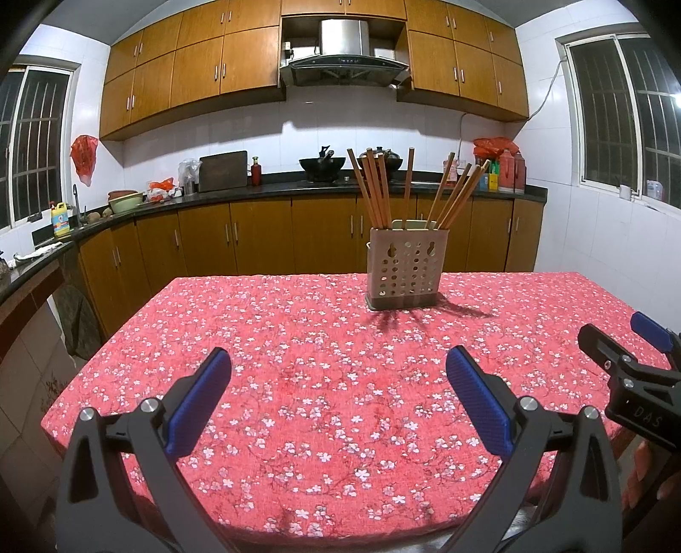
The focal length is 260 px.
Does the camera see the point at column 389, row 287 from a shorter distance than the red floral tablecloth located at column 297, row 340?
No

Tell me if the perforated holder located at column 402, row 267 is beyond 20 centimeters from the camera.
Yes

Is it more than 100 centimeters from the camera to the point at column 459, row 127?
Yes

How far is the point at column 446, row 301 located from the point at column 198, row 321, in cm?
Roughly 45.4 centimeters

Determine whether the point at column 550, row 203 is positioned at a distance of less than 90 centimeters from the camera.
No

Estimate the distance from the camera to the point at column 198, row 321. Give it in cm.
Roughly 40.3 centimeters

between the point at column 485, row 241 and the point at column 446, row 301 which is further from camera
The point at column 485, row 241

